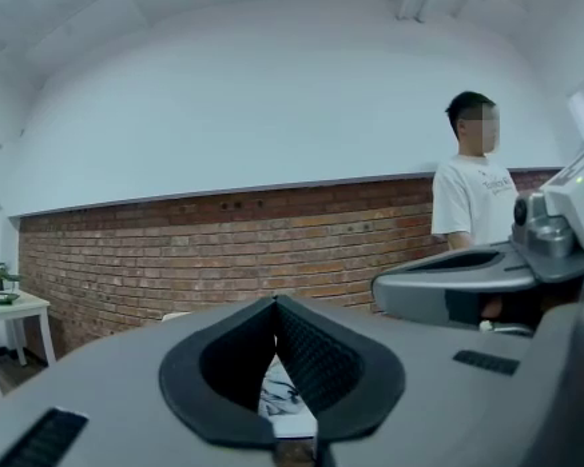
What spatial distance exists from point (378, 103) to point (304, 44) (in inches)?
23.43

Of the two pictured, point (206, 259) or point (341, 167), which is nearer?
point (341, 167)

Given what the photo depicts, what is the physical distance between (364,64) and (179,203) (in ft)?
4.413

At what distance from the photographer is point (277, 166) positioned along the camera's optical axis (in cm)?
88.3

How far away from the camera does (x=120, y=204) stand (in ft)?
3.299

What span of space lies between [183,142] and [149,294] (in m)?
0.874

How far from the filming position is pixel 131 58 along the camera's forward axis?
2.981 ft

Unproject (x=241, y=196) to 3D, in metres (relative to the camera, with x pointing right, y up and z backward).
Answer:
(-0.266, 0.191, -1.020)

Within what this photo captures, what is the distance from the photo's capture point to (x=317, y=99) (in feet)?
2.929

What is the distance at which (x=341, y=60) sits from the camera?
90.1cm

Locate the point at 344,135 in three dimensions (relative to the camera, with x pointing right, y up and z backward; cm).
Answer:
(26.0, 46.8, -89.0)

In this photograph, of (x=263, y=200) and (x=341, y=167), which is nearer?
(x=341, y=167)

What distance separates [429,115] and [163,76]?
64.89 inches

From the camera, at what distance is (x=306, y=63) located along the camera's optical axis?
900mm

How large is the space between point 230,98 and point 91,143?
1021 mm

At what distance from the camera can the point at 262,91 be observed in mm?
894

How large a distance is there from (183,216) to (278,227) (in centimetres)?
52.7

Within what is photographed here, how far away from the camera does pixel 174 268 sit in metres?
0.991

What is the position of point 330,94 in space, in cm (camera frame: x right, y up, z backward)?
(21.7, 71.9, -89.4)

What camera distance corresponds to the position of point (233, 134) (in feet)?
2.906
